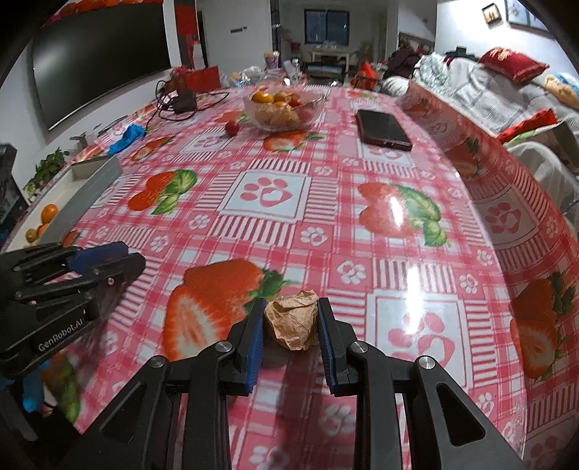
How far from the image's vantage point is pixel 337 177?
21.3cm

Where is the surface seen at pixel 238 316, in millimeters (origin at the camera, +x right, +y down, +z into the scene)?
(-31, 41, 125)

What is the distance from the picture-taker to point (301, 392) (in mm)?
97

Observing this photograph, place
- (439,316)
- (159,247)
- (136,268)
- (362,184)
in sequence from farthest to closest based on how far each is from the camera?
(362,184)
(159,247)
(136,268)
(439,316)

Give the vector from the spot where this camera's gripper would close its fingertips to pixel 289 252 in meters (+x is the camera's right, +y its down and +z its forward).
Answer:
(-0.003, -0.033, 0.026)

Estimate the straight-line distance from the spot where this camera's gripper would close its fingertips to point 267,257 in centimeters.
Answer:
4.1

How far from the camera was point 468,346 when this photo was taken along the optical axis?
10.0cm

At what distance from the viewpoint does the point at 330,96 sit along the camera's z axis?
1.485 ft

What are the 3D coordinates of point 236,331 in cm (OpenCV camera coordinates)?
(-2.4, 3.6, 8.8)

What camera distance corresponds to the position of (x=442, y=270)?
0.139 meters

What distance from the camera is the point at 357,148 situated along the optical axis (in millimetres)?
261

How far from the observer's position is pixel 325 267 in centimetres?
14.7

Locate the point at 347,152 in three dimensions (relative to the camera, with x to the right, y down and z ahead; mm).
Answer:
(69, -117, 251)

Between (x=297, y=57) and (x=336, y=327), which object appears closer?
(x=336, y=327)

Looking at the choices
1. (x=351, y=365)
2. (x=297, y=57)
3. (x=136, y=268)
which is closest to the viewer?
(x=351, y=365)

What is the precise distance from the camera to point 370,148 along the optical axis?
26.1 centimetres

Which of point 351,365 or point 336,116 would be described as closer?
point 351,365

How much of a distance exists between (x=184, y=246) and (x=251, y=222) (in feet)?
0.188

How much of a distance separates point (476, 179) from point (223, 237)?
0.298m

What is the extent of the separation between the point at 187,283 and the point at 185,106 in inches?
20.92

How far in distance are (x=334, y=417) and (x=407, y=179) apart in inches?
9.06

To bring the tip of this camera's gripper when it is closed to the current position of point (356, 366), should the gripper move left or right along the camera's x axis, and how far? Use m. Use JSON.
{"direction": "right", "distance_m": 0.022}

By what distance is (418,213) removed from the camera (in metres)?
0.178

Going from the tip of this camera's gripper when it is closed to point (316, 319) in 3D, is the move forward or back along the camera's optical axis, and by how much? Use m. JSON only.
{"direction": "back", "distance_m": 0.024}

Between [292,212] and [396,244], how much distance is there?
0.087m

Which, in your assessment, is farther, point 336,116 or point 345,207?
point 336,116

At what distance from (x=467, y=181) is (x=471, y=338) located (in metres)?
0.203
